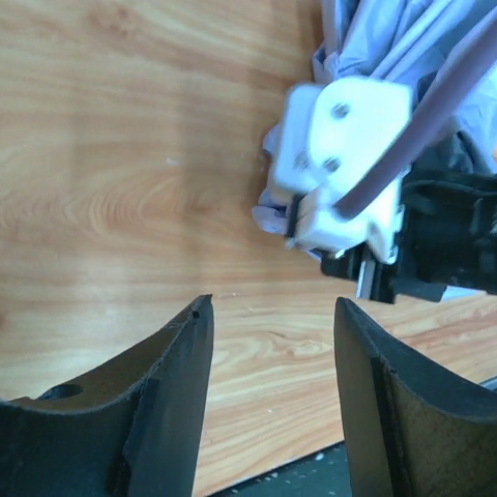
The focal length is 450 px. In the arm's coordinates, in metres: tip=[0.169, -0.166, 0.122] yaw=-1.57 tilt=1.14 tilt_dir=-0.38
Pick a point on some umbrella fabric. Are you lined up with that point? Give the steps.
Umbrella fabric: pixel (379, 36)
Where the gripper would land if it went straight down: (130, 302)
Error right in the image ≈ 0.129 m
Error up in the image ≈ 0.175 m
Image right, in the arm's axes = (cos(yaw), sin(yaw)) = (cos(-1.57), sin(-1.57)) = (0.001, -1.000)
Image up, in the arm's axes = (-sin(yaw), cos(yaw)) = (1.000, 0.001)
Move = error right × image right + error up × image up = 0.129 × (0.001, -1.000) + 0.175 × (1.000, 0.001) = (0.175, -0.129) m
New position = tip + move = (0.169, -0.166) + (0.175, -0.129) = (0.344, -0.295) m
Length of the move = √(0.175² + (-0.129)²) = 0.217 m
Lined up (within 0.02 m)? 0.217 ≥ 0.02, so no
